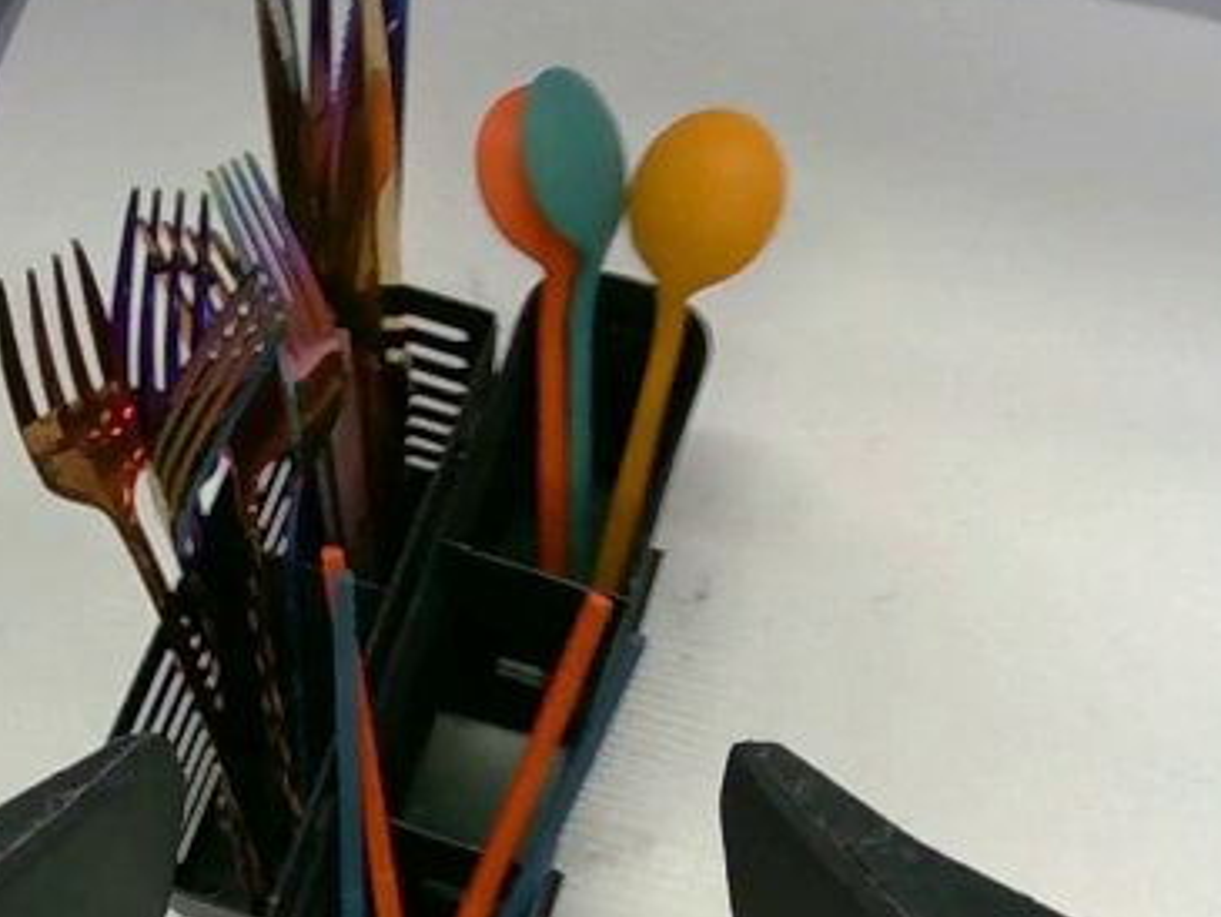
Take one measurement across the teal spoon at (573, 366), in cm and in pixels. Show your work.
Actual size ≈ 12.8 cm
Endpoints: (573, 71), (573, 560)
Size in pixels = 560 - 71 = 489 px
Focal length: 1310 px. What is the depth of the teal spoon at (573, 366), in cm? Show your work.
Depth = focal length × actual size / size in pixels = 1310 × 12.8 / 489 = 34.3 cm
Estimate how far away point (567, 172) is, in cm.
31.9
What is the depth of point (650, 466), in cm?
34.9
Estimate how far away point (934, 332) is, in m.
0.454
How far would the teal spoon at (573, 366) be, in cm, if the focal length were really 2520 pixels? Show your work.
Depth = focal length × actual size / size in pixels = 2520 × 12.8 / 489 = 66.0 cm
